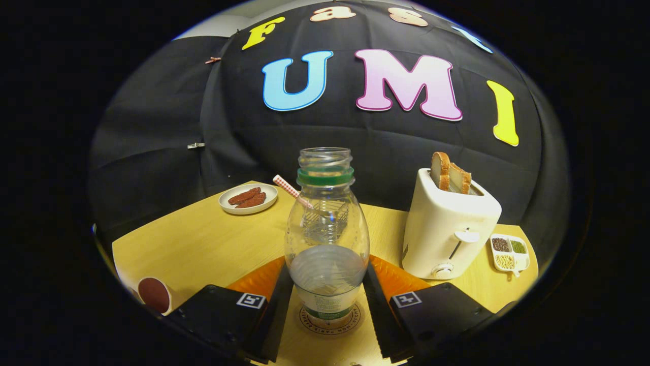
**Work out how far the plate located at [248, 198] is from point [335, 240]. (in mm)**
489 mm.

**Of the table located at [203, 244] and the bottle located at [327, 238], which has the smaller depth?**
The bottle.

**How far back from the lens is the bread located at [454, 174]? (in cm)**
22.8 cm.

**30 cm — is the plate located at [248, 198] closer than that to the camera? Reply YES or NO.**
NO.

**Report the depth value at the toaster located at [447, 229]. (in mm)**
158 mm.

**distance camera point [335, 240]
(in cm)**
9.3 cm.

